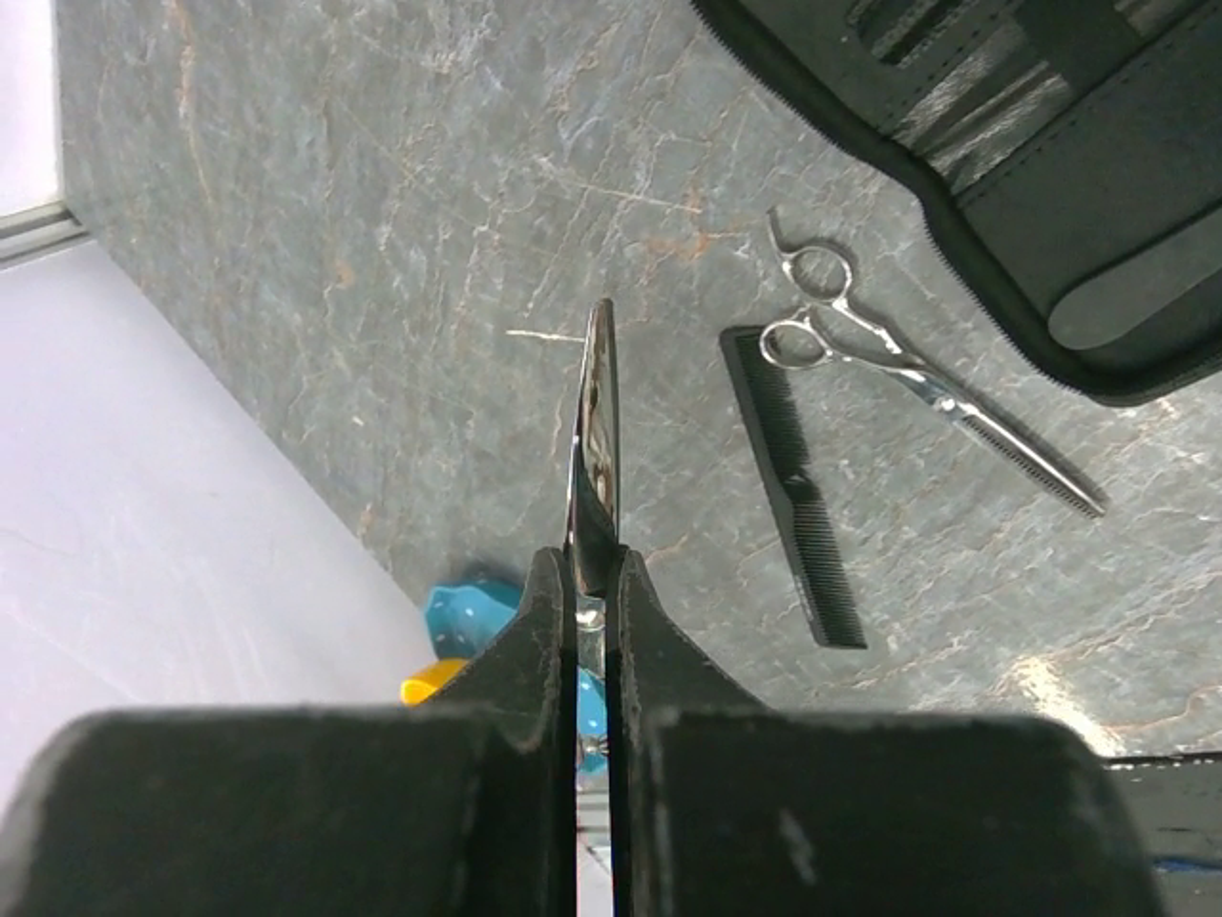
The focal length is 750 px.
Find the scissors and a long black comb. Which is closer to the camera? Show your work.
Scissors: pixel (902, 363), depth ≈ 29.0 cm
Long black comb: pixel (760, 386), depth ≈ 33.3 cm
Depths: 29.0 < 33.3
Closer to the camera: scissors
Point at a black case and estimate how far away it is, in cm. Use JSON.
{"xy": [1051, 128], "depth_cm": 21.8}
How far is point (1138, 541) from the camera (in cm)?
27.6
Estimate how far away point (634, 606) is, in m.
0.11
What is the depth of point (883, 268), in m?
0.28
